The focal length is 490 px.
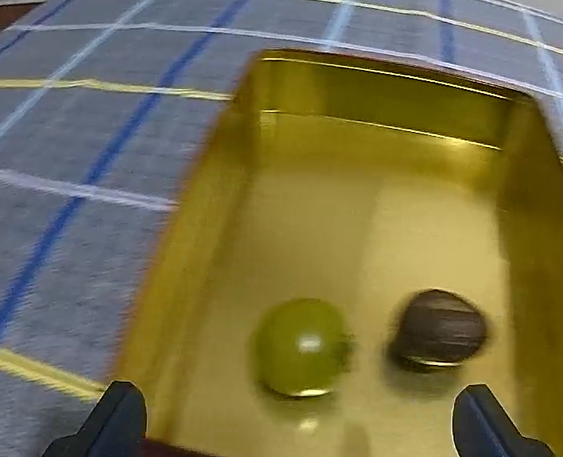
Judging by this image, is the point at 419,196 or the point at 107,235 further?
the point at 419,196

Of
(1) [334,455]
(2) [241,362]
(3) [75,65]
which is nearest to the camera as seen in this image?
(1) [334,455]

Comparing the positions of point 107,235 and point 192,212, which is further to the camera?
point 107,235

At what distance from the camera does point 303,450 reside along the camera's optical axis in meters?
0.17

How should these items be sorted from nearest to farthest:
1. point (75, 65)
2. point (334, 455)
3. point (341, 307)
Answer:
point (334, 455)
point (341, 307)
point (75, 65)

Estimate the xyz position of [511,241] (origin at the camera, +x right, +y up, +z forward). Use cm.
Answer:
(12.7, -0.6, 25.0)

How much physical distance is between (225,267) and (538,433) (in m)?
0.16

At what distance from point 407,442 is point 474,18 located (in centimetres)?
46.0

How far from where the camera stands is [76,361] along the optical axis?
0.644 feet

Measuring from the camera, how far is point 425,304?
193 mm

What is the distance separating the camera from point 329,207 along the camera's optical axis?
0.858ft

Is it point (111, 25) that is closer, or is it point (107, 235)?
point (107, 235)

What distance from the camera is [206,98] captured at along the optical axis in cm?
33.4

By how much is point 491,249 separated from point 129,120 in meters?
0.24

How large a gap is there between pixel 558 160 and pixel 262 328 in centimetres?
17.6

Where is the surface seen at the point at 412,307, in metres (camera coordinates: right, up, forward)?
(0.053, -0.032, 0.193)

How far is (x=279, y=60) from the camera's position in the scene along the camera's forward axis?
0.28 meters

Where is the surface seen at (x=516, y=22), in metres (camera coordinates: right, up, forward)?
(0.266, 0.240, 0.478)

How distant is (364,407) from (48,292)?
0.16 metres

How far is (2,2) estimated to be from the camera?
1338 millimetres

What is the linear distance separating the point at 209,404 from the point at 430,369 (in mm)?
95

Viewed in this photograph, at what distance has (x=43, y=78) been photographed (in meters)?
0.36

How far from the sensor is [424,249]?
0.24m
